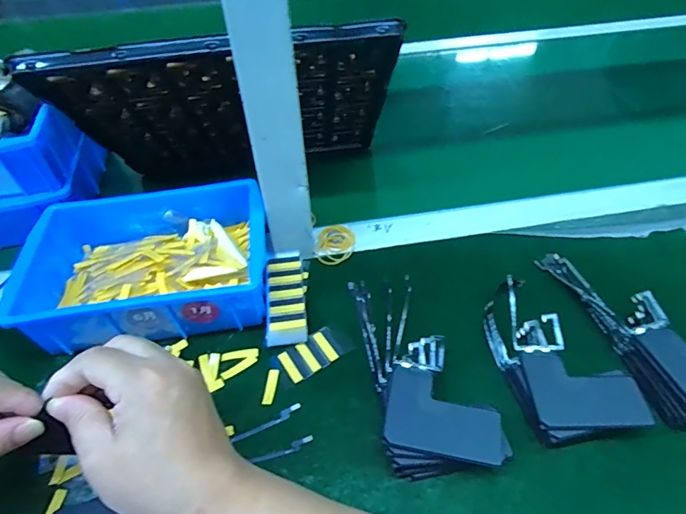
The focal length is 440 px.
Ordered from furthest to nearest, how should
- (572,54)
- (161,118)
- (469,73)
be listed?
(572,54)
(469,73)
(161,118)

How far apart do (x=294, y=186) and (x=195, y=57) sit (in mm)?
124

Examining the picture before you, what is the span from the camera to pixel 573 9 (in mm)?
1211

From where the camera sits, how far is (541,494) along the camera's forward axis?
0.294 metres

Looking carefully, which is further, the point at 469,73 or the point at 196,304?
the point at 469,73

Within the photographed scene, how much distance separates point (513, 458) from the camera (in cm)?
30.9

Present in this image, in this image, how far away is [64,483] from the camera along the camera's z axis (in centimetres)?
30.8

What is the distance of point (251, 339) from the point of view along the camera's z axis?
37.9cm

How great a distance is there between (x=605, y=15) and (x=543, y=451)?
133.7 centimetres

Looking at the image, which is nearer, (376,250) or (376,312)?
(376,312)

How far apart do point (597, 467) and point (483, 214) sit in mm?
263

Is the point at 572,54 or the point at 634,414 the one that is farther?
the point at 572,54

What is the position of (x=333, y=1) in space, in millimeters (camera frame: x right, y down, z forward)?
(-24, -675, 1152)

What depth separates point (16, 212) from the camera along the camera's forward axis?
1.433ft

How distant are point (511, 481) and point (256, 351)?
0.698 feet

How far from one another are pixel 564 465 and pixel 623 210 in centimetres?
30.0

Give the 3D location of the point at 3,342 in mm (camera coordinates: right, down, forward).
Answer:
(-309, 77, 405)

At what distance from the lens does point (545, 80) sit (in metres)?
0.731

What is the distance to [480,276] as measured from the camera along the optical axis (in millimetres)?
421

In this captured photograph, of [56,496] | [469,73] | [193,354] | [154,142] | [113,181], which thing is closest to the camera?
[56,496]

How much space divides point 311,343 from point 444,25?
1.203 metres

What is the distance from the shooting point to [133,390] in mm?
224

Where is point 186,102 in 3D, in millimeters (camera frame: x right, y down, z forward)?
(-145, -144, 407)
